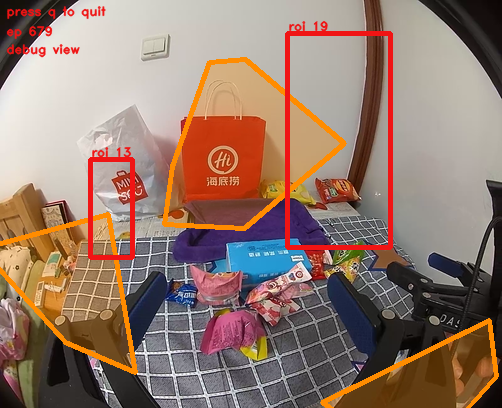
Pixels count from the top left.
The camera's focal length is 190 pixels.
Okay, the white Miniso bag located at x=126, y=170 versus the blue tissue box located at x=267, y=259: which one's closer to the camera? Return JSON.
{"value": "blue tissue box"}

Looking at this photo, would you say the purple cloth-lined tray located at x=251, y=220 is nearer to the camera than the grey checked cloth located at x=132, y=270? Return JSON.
{"value": false}

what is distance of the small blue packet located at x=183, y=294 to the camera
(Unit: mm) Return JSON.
{"value_mm": 318}

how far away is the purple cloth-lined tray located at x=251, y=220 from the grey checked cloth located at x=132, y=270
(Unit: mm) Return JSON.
{"value_mm": 343}

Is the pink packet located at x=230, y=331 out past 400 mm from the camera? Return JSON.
{"value": false}

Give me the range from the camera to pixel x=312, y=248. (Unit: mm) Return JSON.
{"value_mm": 446}

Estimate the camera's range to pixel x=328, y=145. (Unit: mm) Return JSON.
{"value_mm": 680}

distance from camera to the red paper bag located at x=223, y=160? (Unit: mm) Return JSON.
{"value_mm": 520}

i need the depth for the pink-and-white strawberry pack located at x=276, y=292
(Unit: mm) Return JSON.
{"value_mm": 311}

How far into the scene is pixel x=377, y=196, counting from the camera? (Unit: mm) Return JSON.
{"value_mm": 662}

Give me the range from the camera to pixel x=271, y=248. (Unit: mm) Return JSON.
{"value_mm": 373}

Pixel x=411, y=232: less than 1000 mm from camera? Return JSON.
{"value": true}

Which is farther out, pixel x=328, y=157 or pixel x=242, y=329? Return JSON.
{"value": "pixel x=328, y=157"}

